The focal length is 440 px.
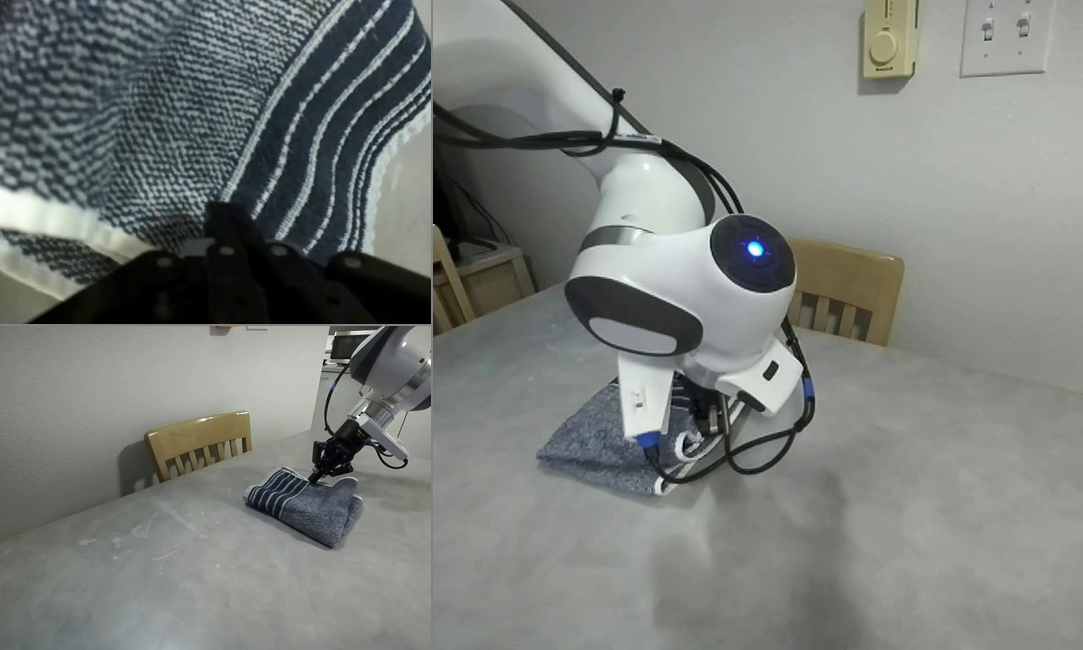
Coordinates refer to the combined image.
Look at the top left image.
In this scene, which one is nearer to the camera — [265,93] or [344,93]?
[265,93]

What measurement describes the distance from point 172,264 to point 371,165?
0.603 ft

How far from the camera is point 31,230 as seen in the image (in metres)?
0.113

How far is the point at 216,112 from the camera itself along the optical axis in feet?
0.611

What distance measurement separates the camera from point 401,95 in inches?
10.42

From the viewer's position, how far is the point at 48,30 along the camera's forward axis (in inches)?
4.51

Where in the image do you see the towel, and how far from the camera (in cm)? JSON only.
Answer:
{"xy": [124, 89], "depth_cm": 13.9}

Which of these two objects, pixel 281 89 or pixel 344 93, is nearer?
pixel 281 89

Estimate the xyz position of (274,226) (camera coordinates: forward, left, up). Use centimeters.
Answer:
(21.8, -2.8, -3.1)

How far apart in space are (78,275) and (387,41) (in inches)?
7.47

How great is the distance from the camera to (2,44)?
112 millimetres

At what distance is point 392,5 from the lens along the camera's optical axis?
0.760 ft

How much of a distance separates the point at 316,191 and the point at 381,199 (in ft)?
0.418

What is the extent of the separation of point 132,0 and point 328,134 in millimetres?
144

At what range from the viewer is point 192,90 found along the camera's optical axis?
6.93 inches

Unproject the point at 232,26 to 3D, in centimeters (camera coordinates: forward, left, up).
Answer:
(18.3, -0.6, 5.4)

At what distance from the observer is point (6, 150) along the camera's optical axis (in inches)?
4.26

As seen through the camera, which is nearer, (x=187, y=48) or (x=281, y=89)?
(x=187, y=48)
